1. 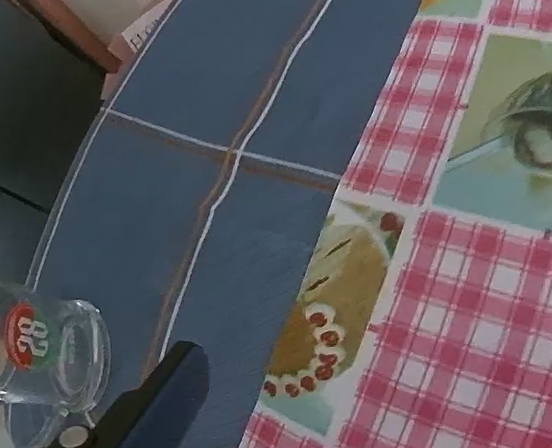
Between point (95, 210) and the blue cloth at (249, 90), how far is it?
16.1 centimetres.

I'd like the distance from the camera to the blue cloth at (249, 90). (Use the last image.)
28.9 centimetres.

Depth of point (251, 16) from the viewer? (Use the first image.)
32.6 centimetres.

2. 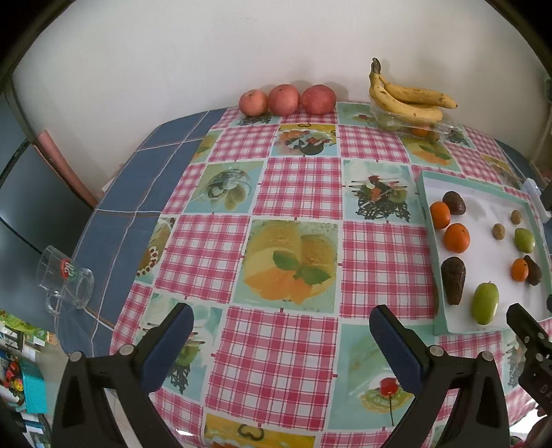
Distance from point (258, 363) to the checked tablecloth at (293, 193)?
22.4 centimetres.

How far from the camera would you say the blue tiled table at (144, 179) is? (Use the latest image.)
39.3 centimetres.

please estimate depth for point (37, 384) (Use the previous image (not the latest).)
23.1 centimetres.

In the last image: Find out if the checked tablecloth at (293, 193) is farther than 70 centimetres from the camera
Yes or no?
No.

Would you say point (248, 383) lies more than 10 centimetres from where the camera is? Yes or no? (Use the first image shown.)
Yes.

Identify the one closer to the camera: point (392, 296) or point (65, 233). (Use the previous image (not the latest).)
Point (392, 296).

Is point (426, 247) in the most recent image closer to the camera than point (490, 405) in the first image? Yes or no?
No.

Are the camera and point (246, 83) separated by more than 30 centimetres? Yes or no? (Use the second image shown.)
Yes.

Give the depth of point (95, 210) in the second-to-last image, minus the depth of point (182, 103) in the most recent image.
-15.7 centimetres.

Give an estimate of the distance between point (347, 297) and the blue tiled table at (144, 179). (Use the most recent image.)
46.3 centimetres.

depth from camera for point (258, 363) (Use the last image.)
19.0 centimetres.

